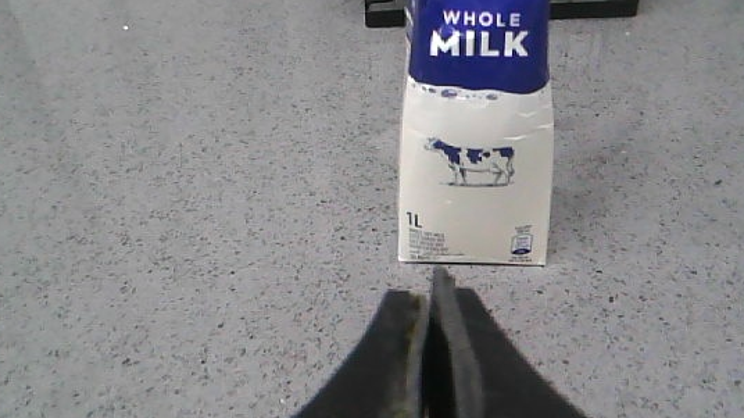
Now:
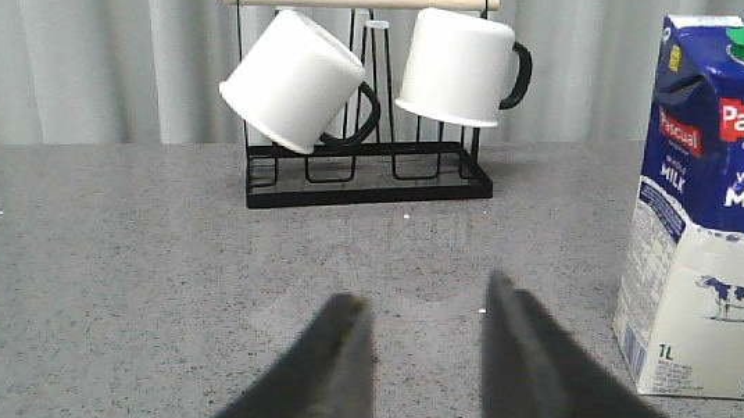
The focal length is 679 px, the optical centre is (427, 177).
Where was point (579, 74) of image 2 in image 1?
out of view
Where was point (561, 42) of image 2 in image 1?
out of view
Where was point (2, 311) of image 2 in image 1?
[136, 134]
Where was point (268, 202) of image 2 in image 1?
[387, 20]
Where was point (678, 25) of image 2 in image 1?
out of view
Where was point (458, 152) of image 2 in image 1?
out of view
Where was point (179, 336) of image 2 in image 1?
[307, 167]
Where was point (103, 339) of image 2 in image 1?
[234, 166]
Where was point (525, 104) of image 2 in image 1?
out of view
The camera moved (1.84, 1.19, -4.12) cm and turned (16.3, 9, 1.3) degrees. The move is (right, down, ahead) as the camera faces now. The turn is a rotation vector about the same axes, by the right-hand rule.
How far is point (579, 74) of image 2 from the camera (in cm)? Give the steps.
Match in image 1: out of view, so can't triangulate
Estimated depth ≈ 80.8 cm
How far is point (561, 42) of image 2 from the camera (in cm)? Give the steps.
Match in image 1: out of view, so can't triangulate
Estimated depth ≈ 78.8 cm
